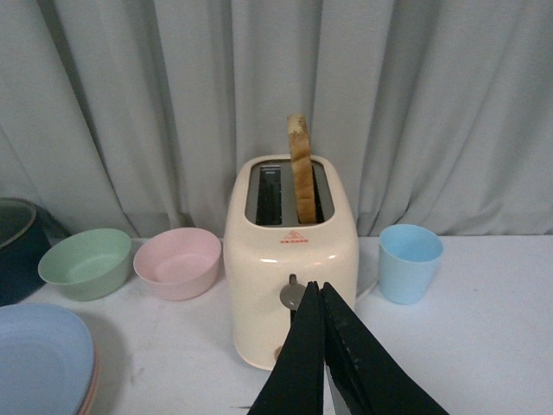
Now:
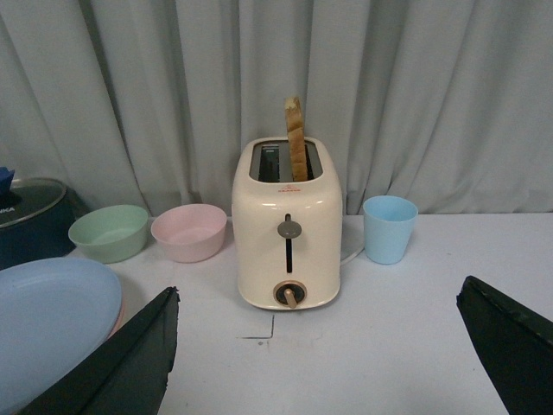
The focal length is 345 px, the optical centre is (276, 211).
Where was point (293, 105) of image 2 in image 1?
[298, 129]
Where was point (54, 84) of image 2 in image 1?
[11, 94]
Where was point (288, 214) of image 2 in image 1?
[292, 275]
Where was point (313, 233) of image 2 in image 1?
hidden
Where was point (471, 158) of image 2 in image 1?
[503, 178]
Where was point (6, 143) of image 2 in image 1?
out of view
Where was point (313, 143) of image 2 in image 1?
[321, 165]
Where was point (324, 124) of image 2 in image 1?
[334, 141]
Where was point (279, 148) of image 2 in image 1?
[281, 169]
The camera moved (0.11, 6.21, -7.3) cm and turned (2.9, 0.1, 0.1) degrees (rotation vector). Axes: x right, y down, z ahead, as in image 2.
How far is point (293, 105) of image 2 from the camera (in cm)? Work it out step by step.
Match in image 1: (298, 129)
Lens distortion: small
With the camera's turn undone = (298, 129) rotated by (-2.9, -0.1, -0.1) degrees = (297, 147)
Disparity in y = 147 - 105 = 42 px
Pixels from centre = 147 - 211 = -64 px
Depth = (focal length · move down - pixels from centre · move ahead) / disparity = (345 · 6.21 - (-64) · (-7.3)) / 42 = (2142.45 - 467.2) / 42 = 1675.25 / 42 = 39.9 cm
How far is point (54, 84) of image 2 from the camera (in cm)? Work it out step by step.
Match in image 1: (11, 94)
Lens distortion: small
With the camera's turn undone = (11, 94) rotated by (-2.9, -0.1, -0.1) degrees = (14, 113)
Disparity in x = 14 - 54 = -40 px
Pixels from centre = 14 - 276 = -262 px
Depth = (focal length · move right - pixels from centre · move ahead) / disparity = (345 · 0.11 - (-262) · (-7.3)) / (-40) = (37.95 - 1912.6) / (-40) = -1874.65 / (-40) = 46.9 cm
